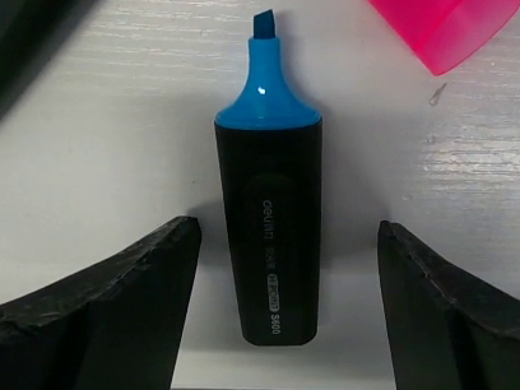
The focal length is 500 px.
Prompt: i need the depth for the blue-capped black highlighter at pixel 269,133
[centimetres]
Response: About 12 centimetres.

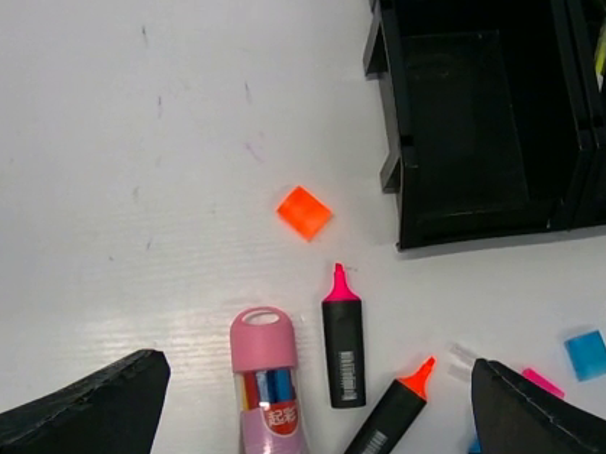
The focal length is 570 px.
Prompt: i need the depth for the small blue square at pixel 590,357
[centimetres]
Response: About 40 centimetres.

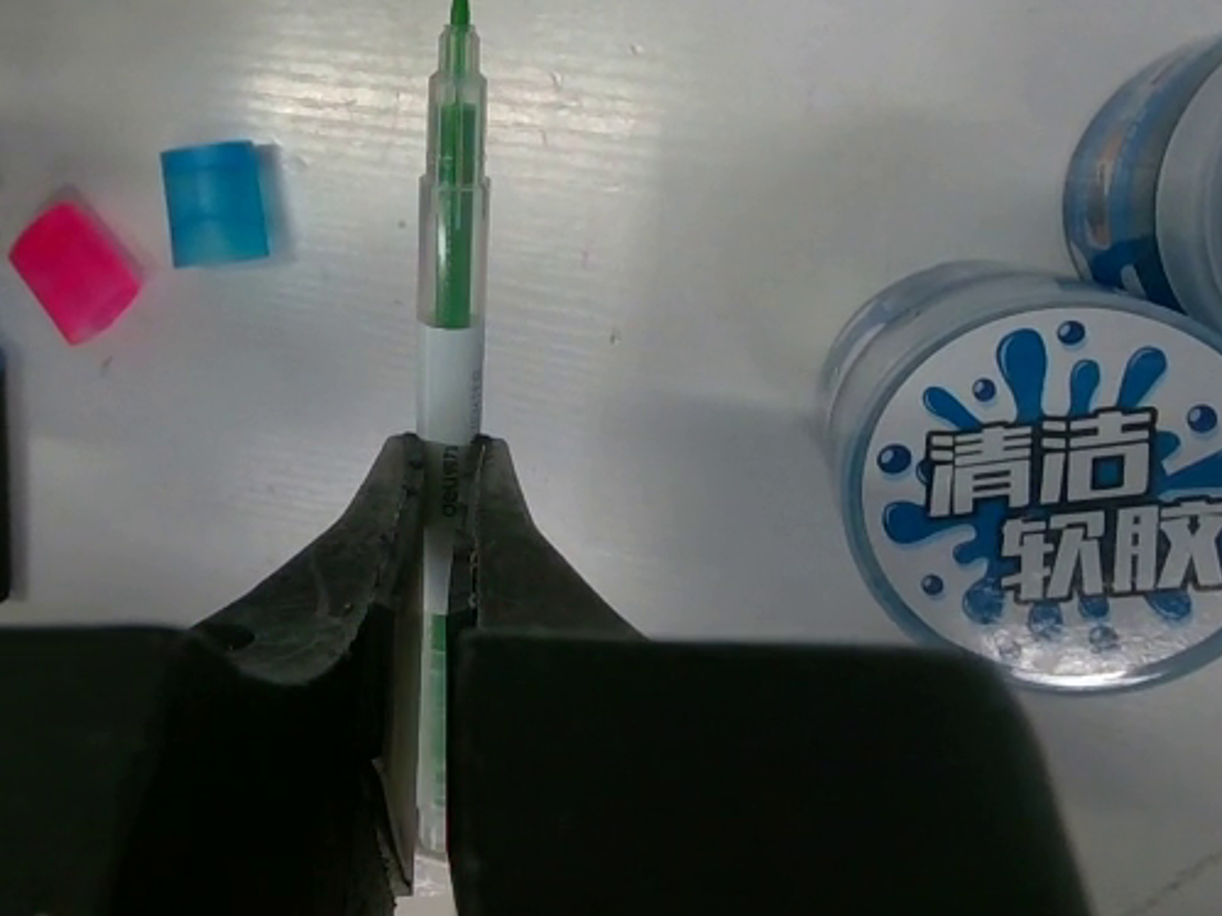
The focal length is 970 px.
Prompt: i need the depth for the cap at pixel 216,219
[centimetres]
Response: About 24 centimetres.

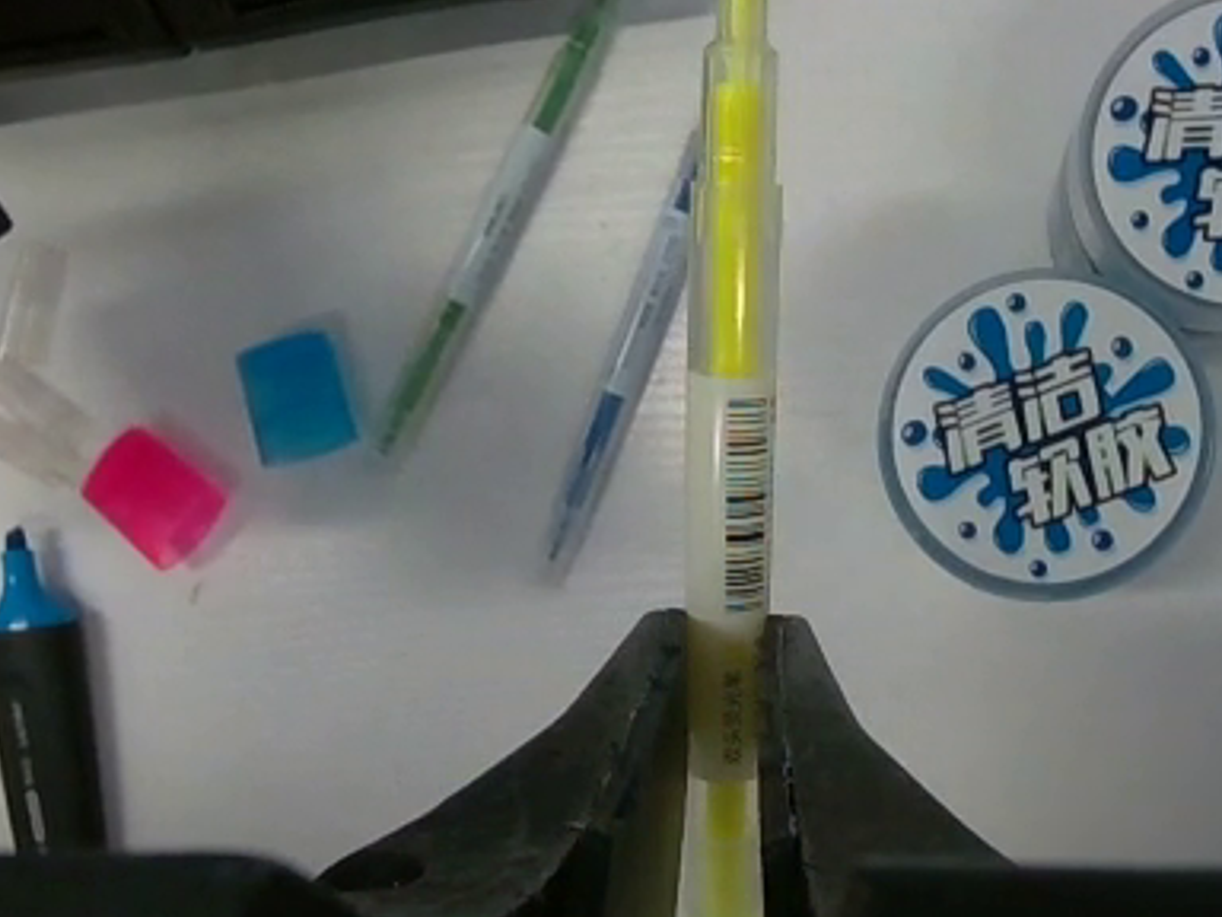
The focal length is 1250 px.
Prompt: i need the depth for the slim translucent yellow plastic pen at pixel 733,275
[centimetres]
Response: About 13 centimetres.

